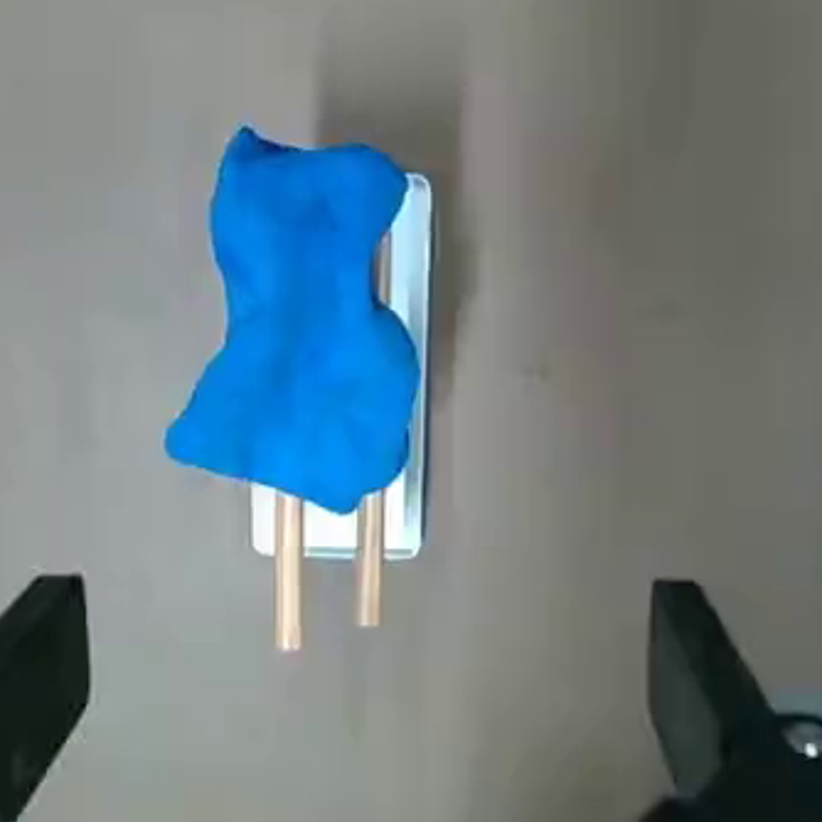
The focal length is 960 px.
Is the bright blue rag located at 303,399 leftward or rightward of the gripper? left
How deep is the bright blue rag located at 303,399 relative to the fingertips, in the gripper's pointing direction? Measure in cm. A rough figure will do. 26
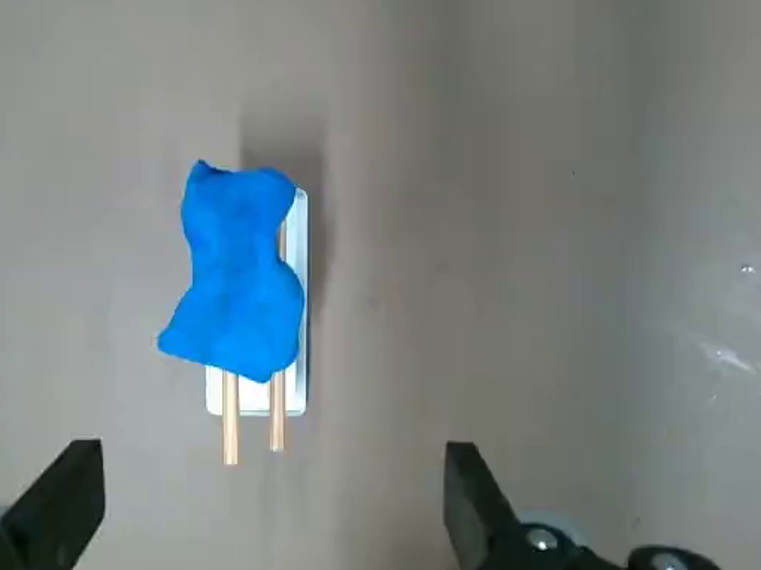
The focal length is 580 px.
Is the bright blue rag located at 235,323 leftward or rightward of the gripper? left
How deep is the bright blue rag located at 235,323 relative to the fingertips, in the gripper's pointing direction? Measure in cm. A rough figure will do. 28
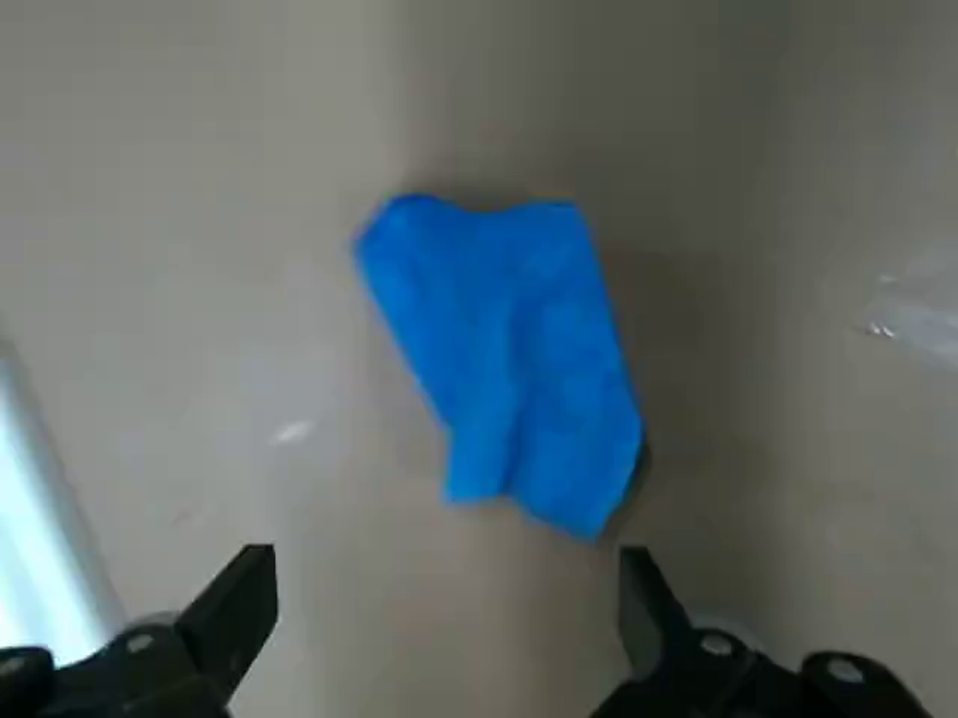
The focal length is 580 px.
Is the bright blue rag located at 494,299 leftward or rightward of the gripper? right
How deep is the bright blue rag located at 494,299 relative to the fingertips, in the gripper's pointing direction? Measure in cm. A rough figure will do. 13
